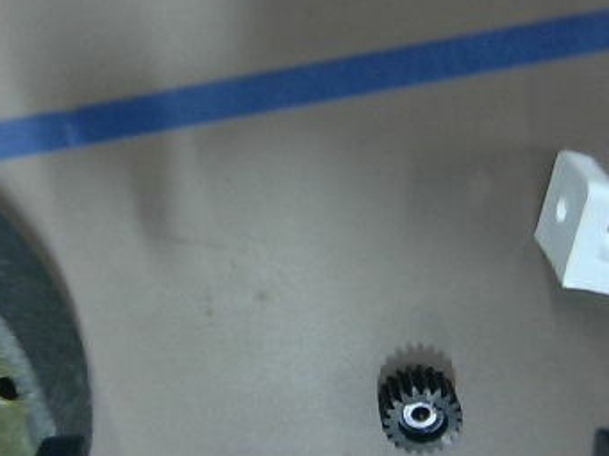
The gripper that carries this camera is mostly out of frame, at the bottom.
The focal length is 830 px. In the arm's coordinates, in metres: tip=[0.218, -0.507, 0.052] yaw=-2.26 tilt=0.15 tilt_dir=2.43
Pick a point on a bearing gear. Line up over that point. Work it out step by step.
Bearing gear: at (418, 405)
Spot straight below the gripper: (319, 308)
Offset right in the picture: about 0.026 m
Offset up in the picture: about -0.027 m
Picture right, in the arm's axes = (cos(yaw), sin(yaw)) = (cos(-2.26), sin(-2.26)) = (-0.636, -0.772)
Picture up, in the arm's axes = (-sin(yaw), cos(yaw)) = (0.772, -0.636)
Move = offset right * picture right + offset up * picture up = 0.026 * (-0.636, -0.772) + (-0.027) * (0.772, -0.636) = (-0.037, -0.003) m
New position = tip + move = (0.218, -0.507) + (-0.037, -0.003) = (0.181, -0.510) m
Length of the move = sqrt((-0.037)^2 + (-0.003)^2) = 0.037 m
Lined up already (within 0.02 m)? 0.037 >= 0.02, so no
